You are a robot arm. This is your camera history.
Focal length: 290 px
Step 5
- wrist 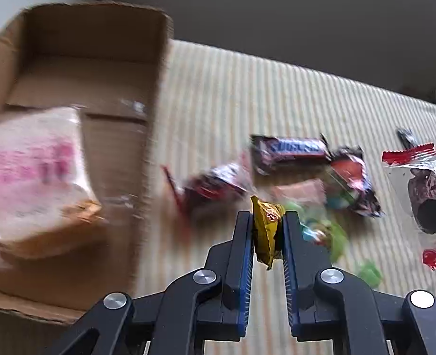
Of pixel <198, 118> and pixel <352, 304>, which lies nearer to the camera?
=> Closer: pixel <352, 304>
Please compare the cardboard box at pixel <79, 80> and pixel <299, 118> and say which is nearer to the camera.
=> The cardboard box at pixel <79, 80> is nearer the lens.
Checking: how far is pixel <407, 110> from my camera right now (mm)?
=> It's about 359 millimeters away.
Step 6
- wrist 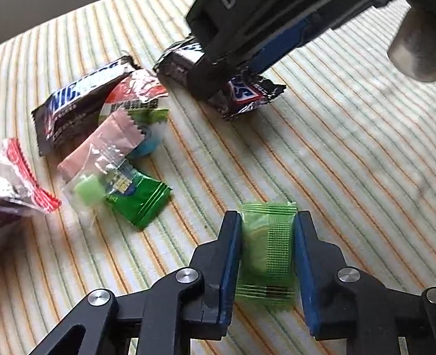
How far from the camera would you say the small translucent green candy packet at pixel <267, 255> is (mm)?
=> Maybe 114 millimeters.
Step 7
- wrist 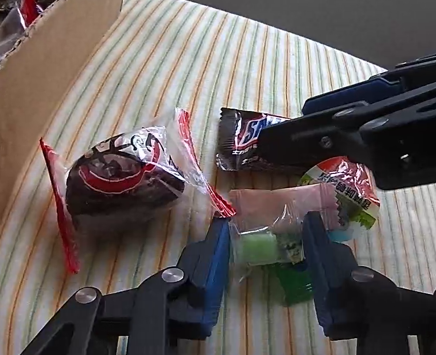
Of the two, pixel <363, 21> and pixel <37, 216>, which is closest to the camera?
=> The closer one is pixel <37, 216>.
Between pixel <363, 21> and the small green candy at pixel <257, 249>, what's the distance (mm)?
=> Around 649 millimeters.
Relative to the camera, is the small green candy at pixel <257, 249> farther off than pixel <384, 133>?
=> yep
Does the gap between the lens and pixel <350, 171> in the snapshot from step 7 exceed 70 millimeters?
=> yep
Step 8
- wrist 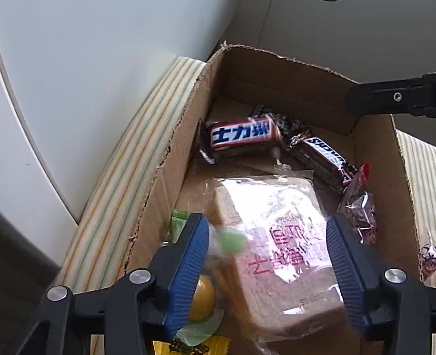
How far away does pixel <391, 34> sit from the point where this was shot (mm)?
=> The camera is 536 millimeters from pixel <391, 34>.
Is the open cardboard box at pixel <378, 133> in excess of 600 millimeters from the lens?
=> nope
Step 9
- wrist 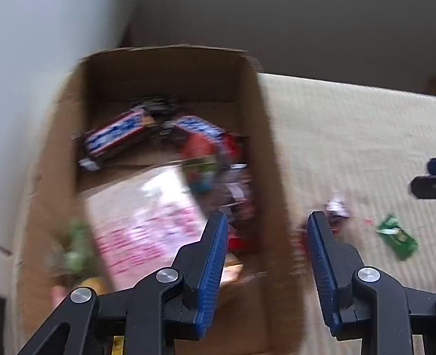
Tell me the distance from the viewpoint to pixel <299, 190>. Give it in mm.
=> I'd say 261 millimeters.
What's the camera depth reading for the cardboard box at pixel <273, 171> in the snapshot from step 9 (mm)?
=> Estimated at 211 millimeters.
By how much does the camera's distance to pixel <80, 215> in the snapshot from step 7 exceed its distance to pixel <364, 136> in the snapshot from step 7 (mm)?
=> Around 24 millimeters, I think.
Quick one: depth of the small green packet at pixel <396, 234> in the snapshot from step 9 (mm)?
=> Its depth is about 241 millimeters.
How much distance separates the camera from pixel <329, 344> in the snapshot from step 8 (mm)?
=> The depth is 177 millimeters.
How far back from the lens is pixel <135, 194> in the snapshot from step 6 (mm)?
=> Roughly 144 millimeters from the viewpoint.
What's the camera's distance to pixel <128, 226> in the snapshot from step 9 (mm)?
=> Maybe 191 millimeters.
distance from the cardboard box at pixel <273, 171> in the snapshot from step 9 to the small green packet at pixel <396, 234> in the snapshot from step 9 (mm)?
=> 148 millimeters or so.
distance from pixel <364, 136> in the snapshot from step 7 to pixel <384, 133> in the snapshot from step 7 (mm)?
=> Somewhere around 7 millimeters.
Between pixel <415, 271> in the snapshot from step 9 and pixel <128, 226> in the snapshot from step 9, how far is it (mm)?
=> About 255 millimeters, straight-line.
